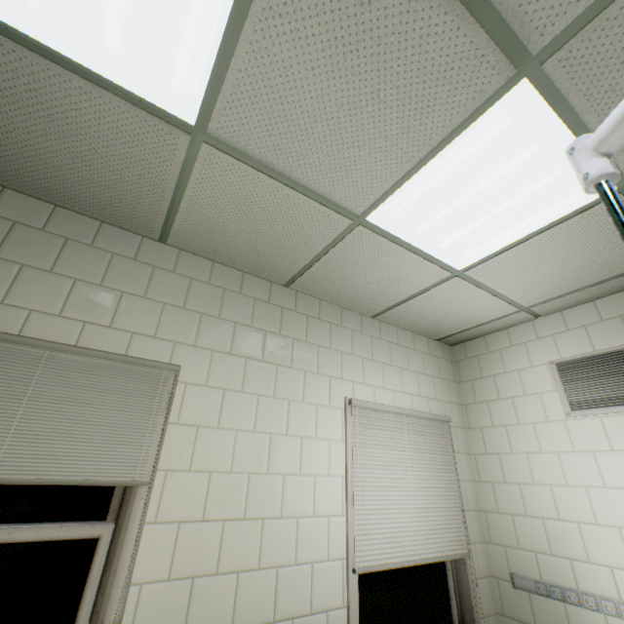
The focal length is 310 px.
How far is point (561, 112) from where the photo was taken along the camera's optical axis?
1.36 metres

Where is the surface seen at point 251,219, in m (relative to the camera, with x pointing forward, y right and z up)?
(1.99, -0.39, 0.59)

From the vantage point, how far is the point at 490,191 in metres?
1.73

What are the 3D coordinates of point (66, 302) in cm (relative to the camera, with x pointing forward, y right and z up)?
(180, -142, 5)

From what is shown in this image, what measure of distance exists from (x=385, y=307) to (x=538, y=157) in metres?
1.66

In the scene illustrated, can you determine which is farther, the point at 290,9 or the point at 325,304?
the point at 325,304

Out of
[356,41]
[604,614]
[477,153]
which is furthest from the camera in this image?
[604,614]

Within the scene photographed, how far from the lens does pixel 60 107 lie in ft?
4.61

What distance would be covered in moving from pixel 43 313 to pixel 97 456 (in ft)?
2.75

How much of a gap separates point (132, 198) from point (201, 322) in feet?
2.87

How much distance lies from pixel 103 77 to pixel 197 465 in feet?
6.51

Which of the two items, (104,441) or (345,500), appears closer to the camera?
(104,441)

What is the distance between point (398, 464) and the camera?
104 inches

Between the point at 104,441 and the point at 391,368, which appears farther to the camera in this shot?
the point at 391,368

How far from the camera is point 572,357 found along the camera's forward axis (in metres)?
2.73

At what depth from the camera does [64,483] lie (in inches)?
58.3

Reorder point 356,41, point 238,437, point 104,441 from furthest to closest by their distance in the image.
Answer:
point 238,437
point 104,441
point 356,41

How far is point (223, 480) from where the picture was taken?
6.26 feet

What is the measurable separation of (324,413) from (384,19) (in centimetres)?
230

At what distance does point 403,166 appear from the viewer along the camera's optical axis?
1610 mm

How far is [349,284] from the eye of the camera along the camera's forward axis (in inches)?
103

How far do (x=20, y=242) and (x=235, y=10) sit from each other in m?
1.70

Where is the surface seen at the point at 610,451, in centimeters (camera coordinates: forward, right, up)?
(238, 227, -107)
